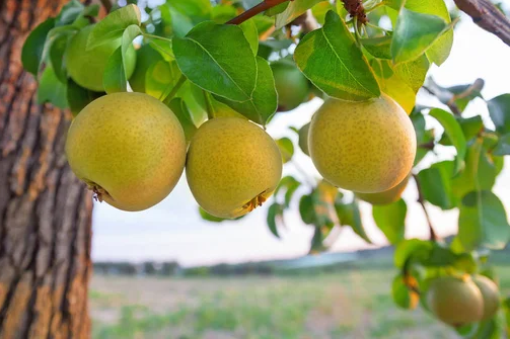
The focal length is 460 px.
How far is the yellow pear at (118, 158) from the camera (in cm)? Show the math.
Edges: (64, 149), (187, 149)
Physical size ≈ 4.9 cm
Size in pixels = 187 - 64 = 123 px
Distance = focal length * physical size / size in pixels = 460 * 4.9 / 123 = 18.3 cm
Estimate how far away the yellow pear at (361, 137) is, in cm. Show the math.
Edges: (308, 144), (416, 144)
Physical size ≈ 4.5 cm
Size in pixels = 416 - 308 = 108 px
Distance = focal length * physical size / size in pixels = 460 * 4.5 / 108 = 19.2 cm
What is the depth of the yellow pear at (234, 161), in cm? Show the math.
Edges: (234, 117), (234, 219)
Physical size ≈ 4.3 cm
Size in pixels = 219 - 117 = 102 px
Distance = focal length * physical size / size in pixels = 460 * 4.3 / 102 = 19.4 cm
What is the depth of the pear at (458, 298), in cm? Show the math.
Edges: (426, 301), (483, 301)
Physical size ≈ 5.2 cm
Size in pixels = 483 - 426 = 57 px
Distance = focal length * physical size / size in pixels = 460 * 5.2 / 57 = 42.0 cm
